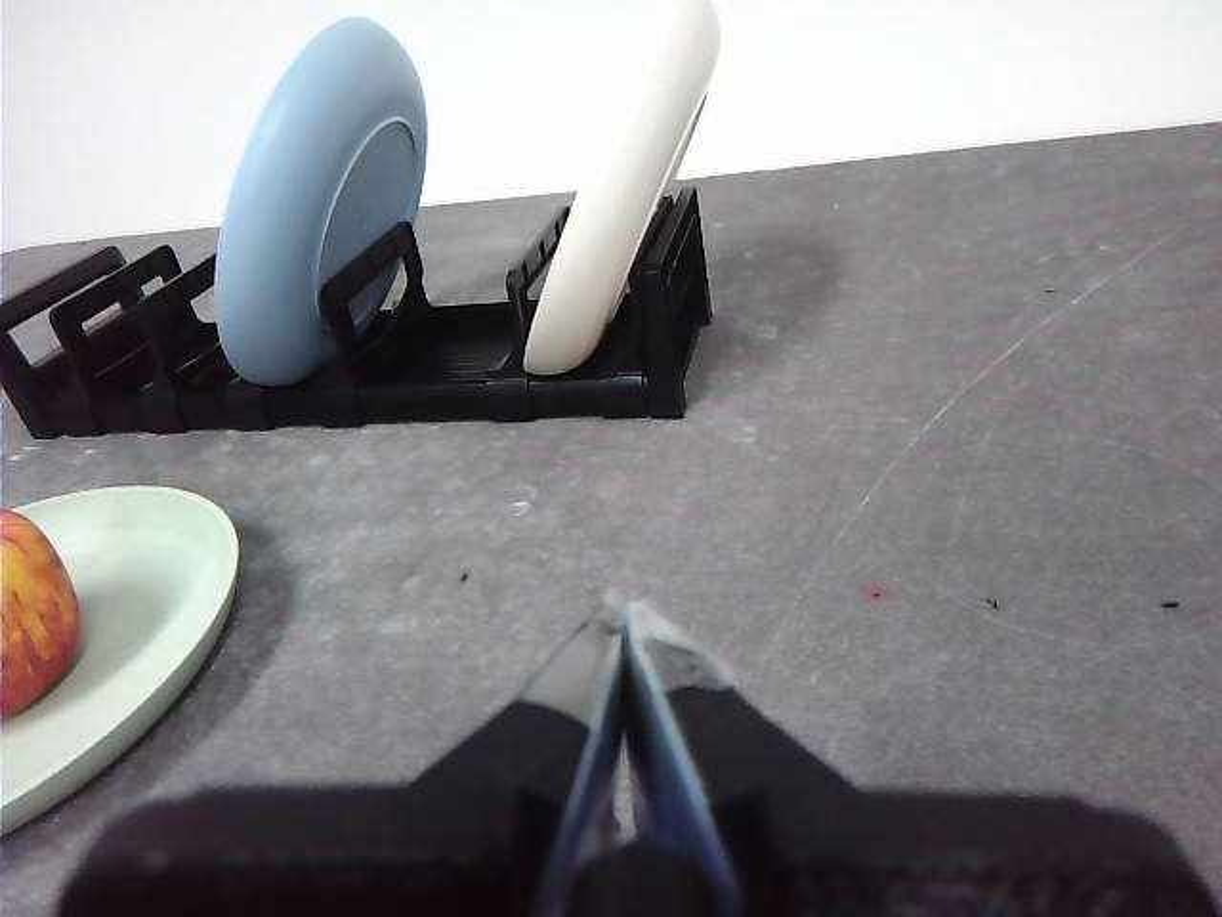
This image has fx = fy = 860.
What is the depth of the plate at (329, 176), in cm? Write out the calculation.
Real span: about 17.8 cm
Edges: (236, 370), (399, 44)
Span in pixels = sqrt((399 - 236)^2 + (370 - 44)^2) = 364 px
Distance = focal length * real span / span in pixels = 860 * 17.8 / 364 = 42.1 cm
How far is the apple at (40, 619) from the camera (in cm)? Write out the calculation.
Real span: about 5.9 cm
Edges: (40, 532), (40, 696)
Span in pixels = 696 - 532 = 164 px
Distance = focal length * real span / span in pixels = 860 * 5.9 / 164 = 30.9 cm
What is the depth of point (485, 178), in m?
0.788
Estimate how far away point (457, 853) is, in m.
0.053
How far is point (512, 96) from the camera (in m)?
0.743
